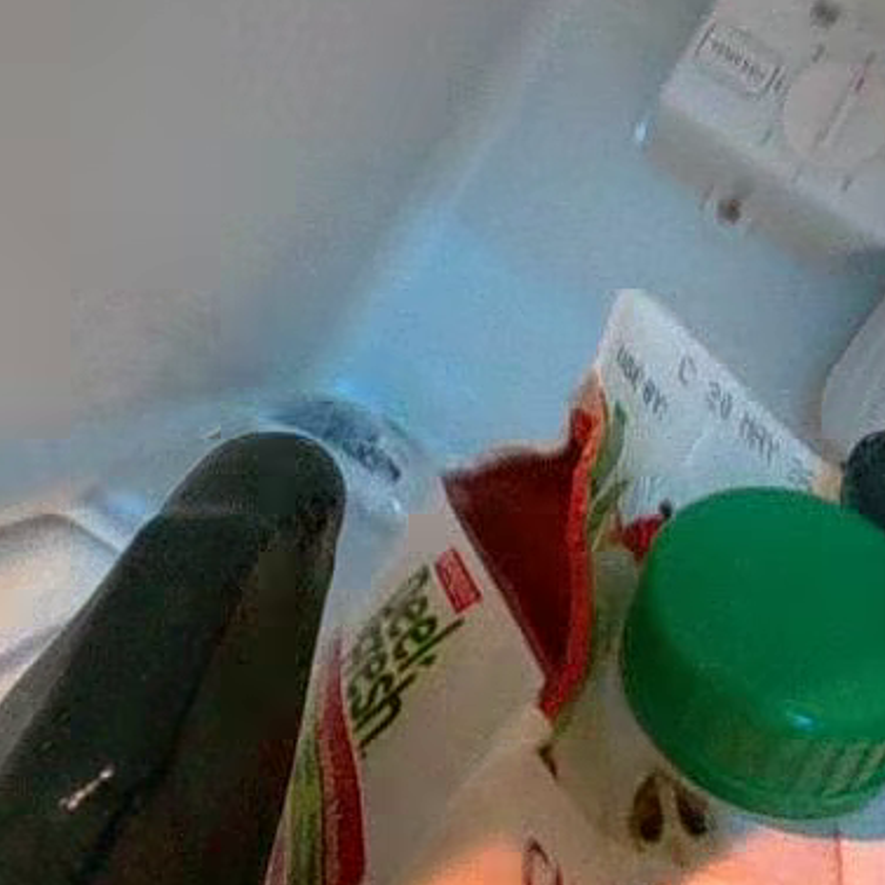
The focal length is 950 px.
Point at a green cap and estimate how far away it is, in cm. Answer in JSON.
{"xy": [789, 642], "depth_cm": 7.2}
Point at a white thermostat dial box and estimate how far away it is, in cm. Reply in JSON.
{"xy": [799, 125], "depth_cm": 26.3}
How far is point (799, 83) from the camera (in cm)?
26.1
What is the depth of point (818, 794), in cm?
7.2
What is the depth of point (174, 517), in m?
0.07
